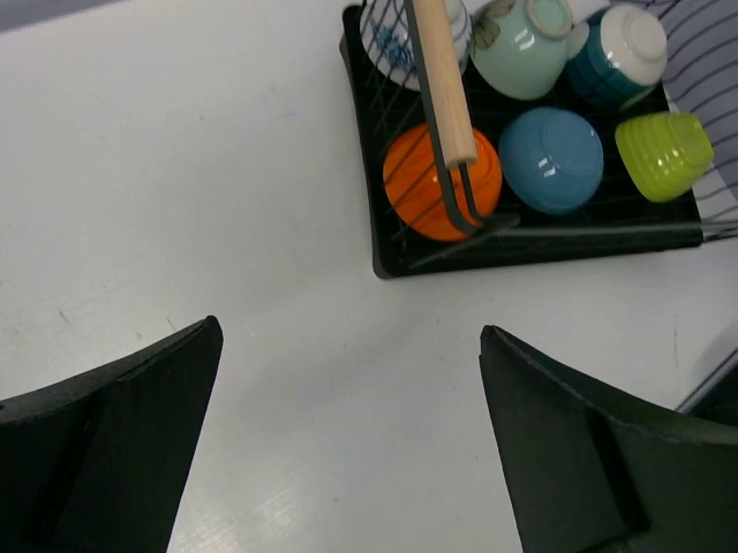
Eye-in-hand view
Does the light wooden handle at (436, 40) lie left or right of the jaws?
Answer:
Right
Is it a move to the right to line the TCP up with the orange bowl at (419, 206)?
Answer:
Yes
How far forward of the tool tip is the light wooden handle at (436, 40), along the tool axis? Roughly is fine.
Answer:
190 mm
